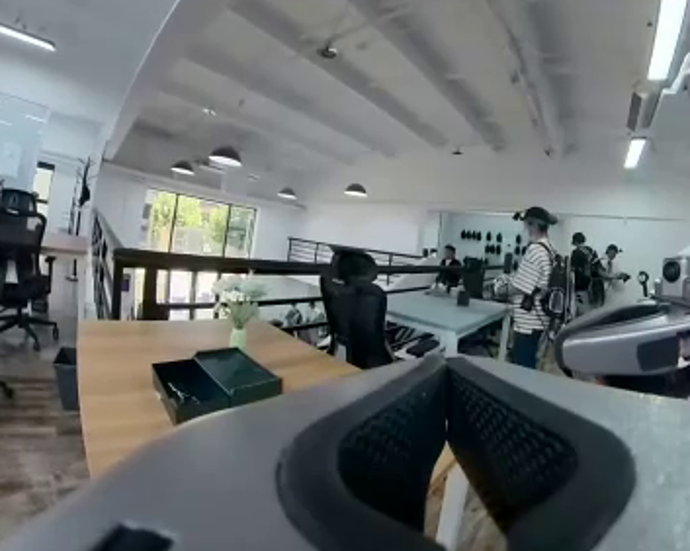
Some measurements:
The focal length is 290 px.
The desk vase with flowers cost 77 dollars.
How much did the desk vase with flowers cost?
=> It cost 77 dollars.
Where along the depth axis is pixel column 264, row 163, counting from the camera?
=> The camera is 7.13 m from pixel column 264, row 163.
Which one is closer to the lens, pixel column 569, row 65 or the container at column 214, row 381, in this image?
=> Going with the container at column 214, row 381.
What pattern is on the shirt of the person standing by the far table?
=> The shirt has horizontal stripes.
Is pixel column 217, row 188 more distant from the camera than 16 m? Yes or no?
=> no
How far does pixel column 345, row 311 sit from the container at column 214, row 381?
=> Straight line: 0.88 m.
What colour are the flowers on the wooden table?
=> The flowers are white.
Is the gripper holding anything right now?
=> No, nothing.
